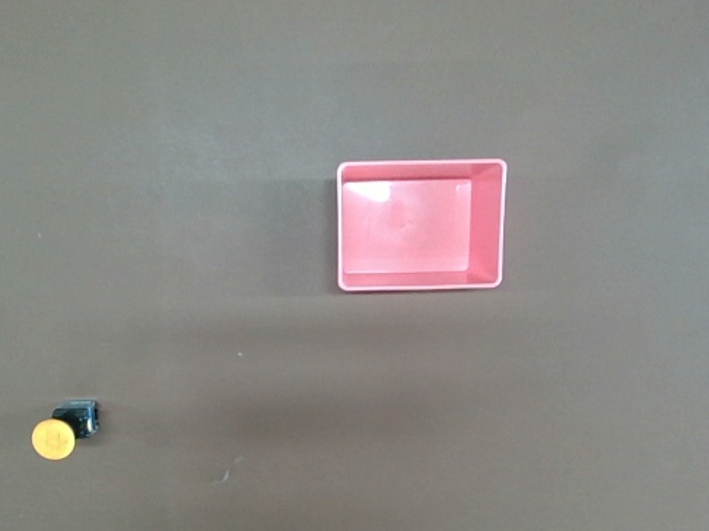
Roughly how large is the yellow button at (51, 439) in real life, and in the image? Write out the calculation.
Real span ~ 3.9 cm
Edges: (32, 439), (75, 439)
Apparent span = 75 - 32 = 43 px
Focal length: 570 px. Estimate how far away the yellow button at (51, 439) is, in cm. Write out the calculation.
Distance = focal length * real span / apparent span = 570 * 3.9 / 43 = 51.7 cm
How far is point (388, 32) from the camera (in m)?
0.52
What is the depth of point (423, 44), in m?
0.52
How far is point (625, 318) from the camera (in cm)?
57.4
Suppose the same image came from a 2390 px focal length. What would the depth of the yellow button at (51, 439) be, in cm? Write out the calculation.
Distance = focal length * real span / apparent span = 2390 * 3.9 / 43 = 216.8 cm
